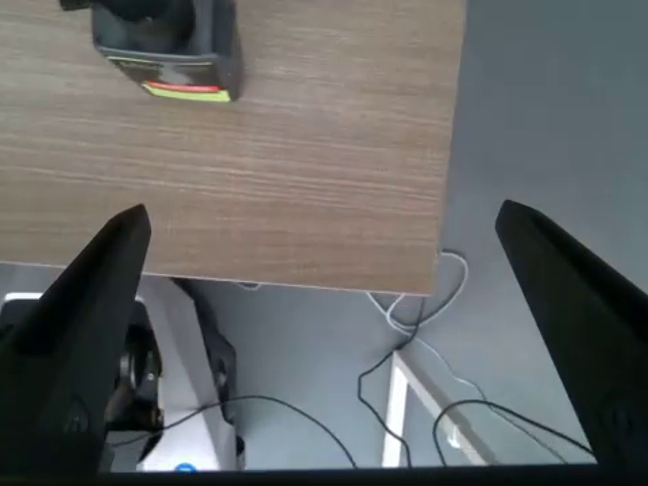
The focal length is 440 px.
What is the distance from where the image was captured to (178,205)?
275 mm

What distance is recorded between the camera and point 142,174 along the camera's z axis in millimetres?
269

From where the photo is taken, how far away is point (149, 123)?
270mm

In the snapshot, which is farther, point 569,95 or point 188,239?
point 569,95

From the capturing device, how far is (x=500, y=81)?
3.314 feet

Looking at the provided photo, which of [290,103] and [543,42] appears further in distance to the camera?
[543,42]

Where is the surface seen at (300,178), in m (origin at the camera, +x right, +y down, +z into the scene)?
(-0.016, -0.042, 0.288)

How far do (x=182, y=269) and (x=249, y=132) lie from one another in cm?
9.7

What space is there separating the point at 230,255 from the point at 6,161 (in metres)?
0.149

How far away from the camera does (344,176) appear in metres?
0.295

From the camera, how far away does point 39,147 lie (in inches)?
10.16

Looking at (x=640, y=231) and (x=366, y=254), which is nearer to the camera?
(x=366, y=254)

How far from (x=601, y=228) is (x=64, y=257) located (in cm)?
113.4

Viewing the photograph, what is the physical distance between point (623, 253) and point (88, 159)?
1.173 m

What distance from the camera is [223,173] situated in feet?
0.913

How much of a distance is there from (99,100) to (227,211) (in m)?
0.105

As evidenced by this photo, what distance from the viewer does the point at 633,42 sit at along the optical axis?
1.051 meters

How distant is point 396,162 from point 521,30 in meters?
0.910

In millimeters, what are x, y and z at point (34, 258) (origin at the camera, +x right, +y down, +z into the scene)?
(-181, 10, 261)

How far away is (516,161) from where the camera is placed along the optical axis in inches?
40.35

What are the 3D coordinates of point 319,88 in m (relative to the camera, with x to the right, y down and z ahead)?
(-0.004, -0.100, 0.285)
